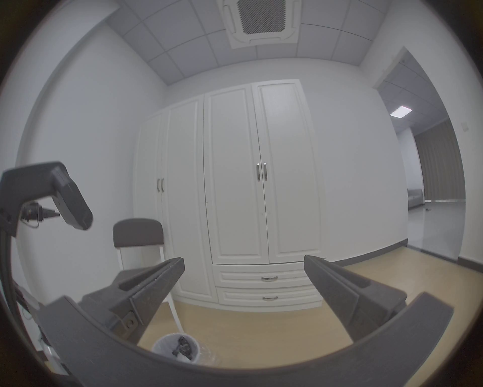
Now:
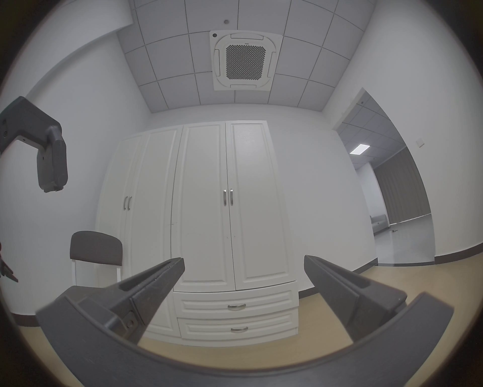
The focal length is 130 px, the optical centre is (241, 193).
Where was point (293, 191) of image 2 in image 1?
[330, 158]
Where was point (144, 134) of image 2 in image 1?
[164, 111]
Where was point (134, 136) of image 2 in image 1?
[154, 116]
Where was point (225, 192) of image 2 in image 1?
[258, 166]
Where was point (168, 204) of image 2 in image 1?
[201, 182]
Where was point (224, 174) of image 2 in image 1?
[256, 146]
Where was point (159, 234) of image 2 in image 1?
[196, 212]
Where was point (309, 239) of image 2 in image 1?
[343, 212]
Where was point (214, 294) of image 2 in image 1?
[249, 266]
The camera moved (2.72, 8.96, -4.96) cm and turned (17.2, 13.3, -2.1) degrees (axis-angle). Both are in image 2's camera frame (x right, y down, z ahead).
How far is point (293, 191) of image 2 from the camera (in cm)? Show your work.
In image 1: (330, 158)
Lens distortion: too large to triangulate
Depth by eye ≈ 151.6 cm
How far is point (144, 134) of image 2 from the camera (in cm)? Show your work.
In image 1: (164, 111)
Lens distortion: too large to triangulate
Depth by eye ≈ 104.0 cm
